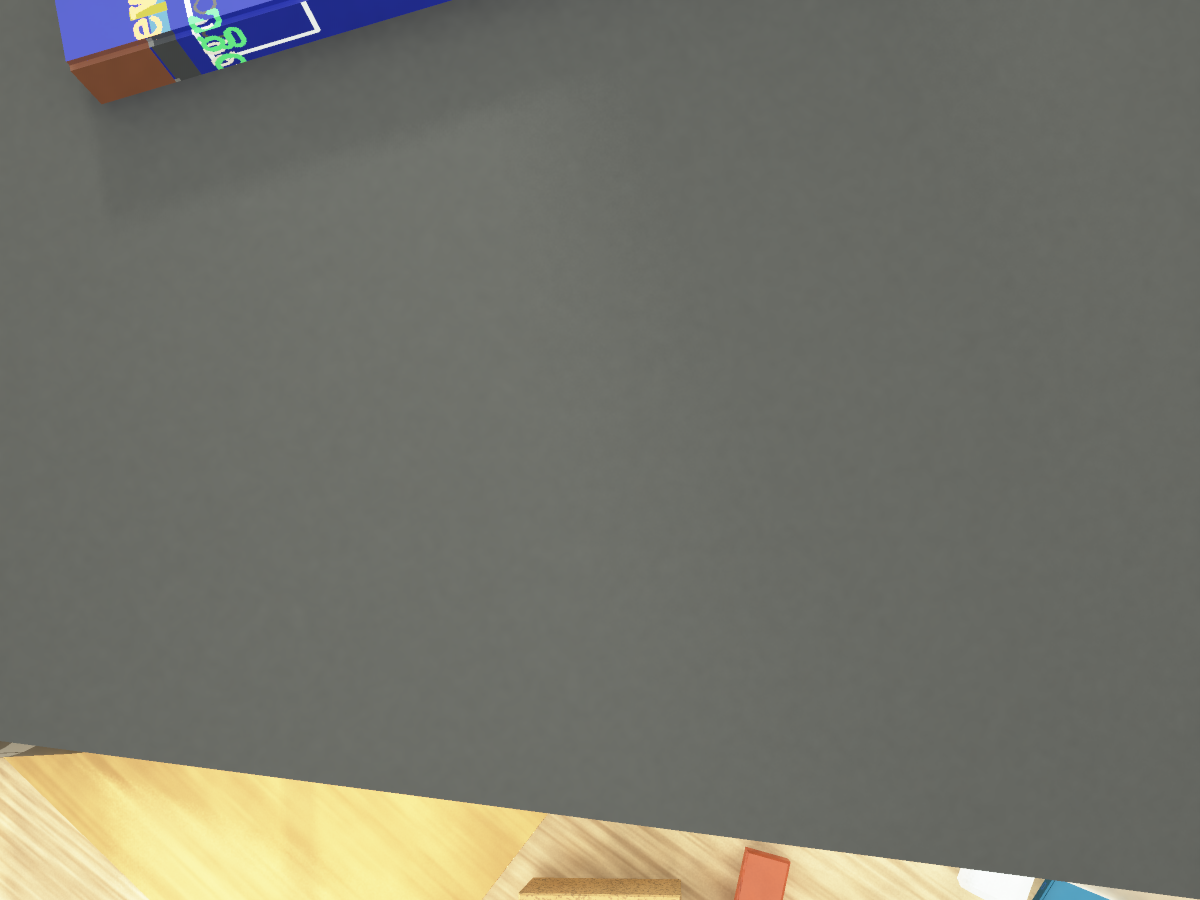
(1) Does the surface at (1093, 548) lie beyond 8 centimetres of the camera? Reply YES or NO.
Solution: YES.
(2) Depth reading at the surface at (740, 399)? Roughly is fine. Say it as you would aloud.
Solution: Fifteen centimetres.
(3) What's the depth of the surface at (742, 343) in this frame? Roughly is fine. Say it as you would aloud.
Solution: Sixteen centimetres.
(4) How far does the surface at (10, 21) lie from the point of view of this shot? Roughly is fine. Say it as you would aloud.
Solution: Eighteen centimetres.
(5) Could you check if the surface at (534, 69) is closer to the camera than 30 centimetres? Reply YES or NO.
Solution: YES.
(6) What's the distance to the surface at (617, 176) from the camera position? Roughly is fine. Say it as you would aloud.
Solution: Sixteen centimetres.
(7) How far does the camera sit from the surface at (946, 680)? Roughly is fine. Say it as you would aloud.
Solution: Fourteen centimetres.
